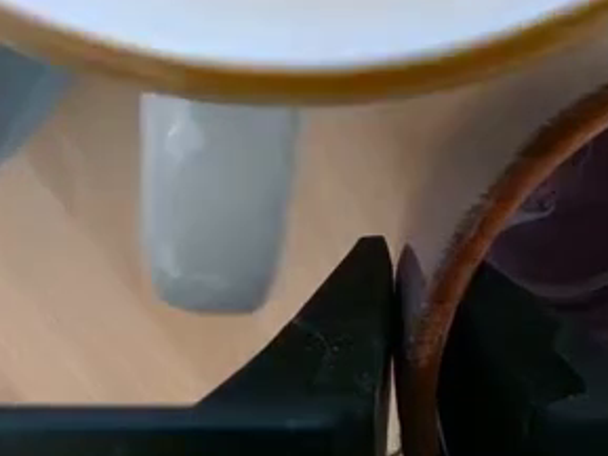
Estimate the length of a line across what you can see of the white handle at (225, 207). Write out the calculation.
Physical size ≈ 1.5 cm
Edge pixels: (142, 199), (284, 214)
Size in pixels = √((284 - 142)² + (214 - 199)²) = 143 px
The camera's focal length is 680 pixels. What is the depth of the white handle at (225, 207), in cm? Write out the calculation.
Distance from the camera = focal length · physical size / size in pixels = 680 · 1.5 / 143 = 7.1 cm
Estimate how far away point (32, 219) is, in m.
0.18
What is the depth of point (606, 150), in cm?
15.4
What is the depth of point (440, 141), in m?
0.18
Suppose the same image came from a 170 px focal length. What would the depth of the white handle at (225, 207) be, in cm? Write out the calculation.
Distance from the camera = focal length · physical size / size in pixels = 170 · 1.5 / 143 = 1.8 cm
